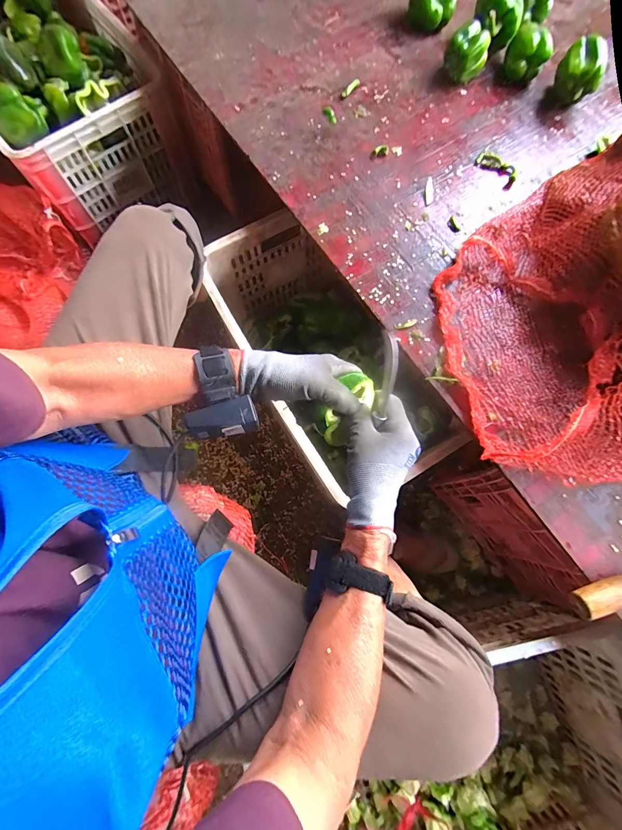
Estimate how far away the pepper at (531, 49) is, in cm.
63.3
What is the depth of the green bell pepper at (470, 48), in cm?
63.1
